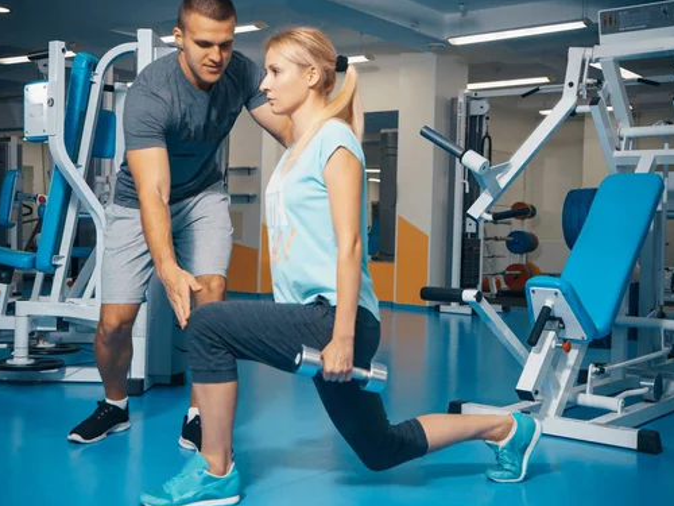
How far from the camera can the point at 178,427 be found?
9.21ft

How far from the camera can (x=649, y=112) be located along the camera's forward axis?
12.6m

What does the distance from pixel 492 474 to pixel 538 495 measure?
15 centimetres

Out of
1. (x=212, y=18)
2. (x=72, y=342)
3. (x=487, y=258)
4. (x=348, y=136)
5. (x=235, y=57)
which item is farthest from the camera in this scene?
(x=487, y=258)

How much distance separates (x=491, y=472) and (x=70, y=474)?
1.23m

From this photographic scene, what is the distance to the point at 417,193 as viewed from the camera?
8.10 meters

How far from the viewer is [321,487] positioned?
7.11 feet

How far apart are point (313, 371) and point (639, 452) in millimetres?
1582

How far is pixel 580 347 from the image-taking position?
2895 mm

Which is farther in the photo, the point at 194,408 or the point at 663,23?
the point at 663,23

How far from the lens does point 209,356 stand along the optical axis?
1.80m

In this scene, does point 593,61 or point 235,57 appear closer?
point 235,57

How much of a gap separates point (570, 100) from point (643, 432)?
153cm

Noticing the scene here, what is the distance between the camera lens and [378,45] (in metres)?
8.71

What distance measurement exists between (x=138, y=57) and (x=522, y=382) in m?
2.16

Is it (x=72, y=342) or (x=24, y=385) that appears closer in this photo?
(x=24, y=385)

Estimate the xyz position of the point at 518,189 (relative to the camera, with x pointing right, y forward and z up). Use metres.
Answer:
(3.12, 13.27, 1.09)

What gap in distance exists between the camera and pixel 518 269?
30.4 ft

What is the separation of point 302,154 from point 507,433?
103 cm

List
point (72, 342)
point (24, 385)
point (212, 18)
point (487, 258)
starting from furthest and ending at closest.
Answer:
point (487, 258) → point (72, 342) → point (24, 385) → point (212, 18)

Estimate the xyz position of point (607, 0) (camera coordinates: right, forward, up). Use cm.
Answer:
(246, 704, 230)

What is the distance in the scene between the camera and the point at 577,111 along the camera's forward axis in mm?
3596

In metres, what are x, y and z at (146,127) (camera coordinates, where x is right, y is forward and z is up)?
(-0.53, 2.13, 0.35)
